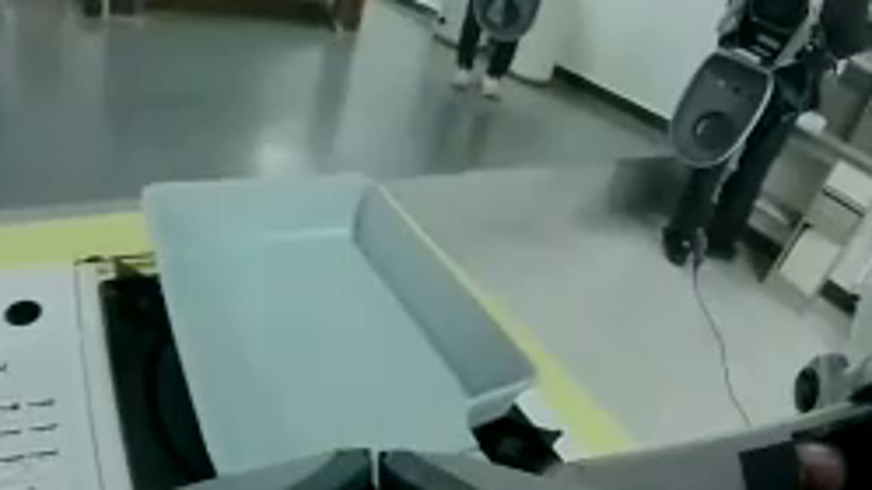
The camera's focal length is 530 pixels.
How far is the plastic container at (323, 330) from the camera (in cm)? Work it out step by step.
Physical size ≈ 16.8 cm
Edges: (177, 330), (477, 302)
Size in the image = √((477 - 177)² + (330 - 302)²) = 301 px
Distance = focal length × physical size / size in the image = 530 × 16.8 / 301 = 29.6 cm
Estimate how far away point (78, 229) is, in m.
0.46
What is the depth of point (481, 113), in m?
2.36
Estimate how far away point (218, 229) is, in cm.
32.8
